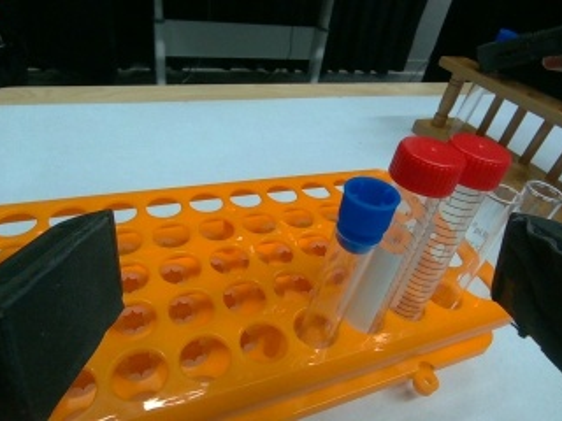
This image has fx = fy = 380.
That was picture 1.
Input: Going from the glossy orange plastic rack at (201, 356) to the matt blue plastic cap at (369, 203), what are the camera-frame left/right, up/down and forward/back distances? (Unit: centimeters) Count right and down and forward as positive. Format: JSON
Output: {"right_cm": 5.5, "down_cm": -5.8, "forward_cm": -3.2}
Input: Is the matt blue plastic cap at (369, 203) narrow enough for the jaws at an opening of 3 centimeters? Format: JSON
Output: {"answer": true}
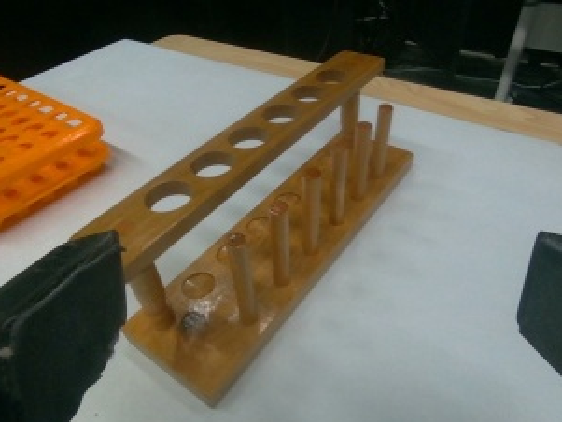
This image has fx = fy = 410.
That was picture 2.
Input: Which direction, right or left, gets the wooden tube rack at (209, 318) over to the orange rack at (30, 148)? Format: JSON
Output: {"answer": "left"}
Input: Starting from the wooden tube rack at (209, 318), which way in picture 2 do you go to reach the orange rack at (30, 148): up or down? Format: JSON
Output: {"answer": "up"}
